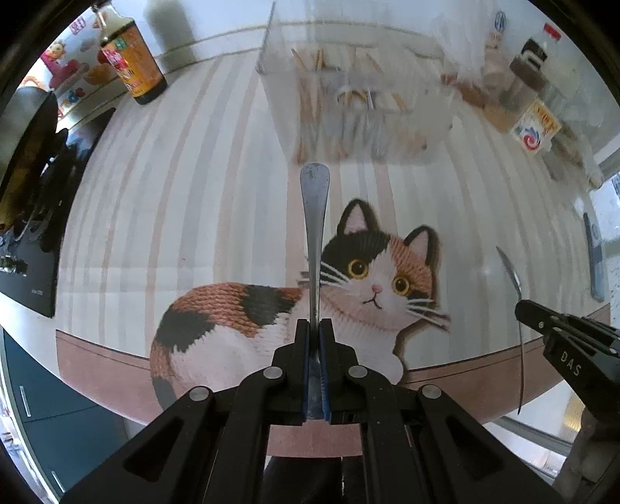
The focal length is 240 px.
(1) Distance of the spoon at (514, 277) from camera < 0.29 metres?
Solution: yes
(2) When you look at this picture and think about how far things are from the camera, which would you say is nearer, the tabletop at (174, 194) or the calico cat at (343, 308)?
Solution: calico cat
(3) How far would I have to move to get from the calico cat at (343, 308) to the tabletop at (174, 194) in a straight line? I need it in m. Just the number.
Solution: 0.195
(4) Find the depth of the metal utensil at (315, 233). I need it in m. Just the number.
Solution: 0.124
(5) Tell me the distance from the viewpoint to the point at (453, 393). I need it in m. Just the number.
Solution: 0.158
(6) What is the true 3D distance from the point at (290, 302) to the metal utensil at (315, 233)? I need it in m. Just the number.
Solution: 0.074
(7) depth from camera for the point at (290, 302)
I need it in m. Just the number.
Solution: 0.179
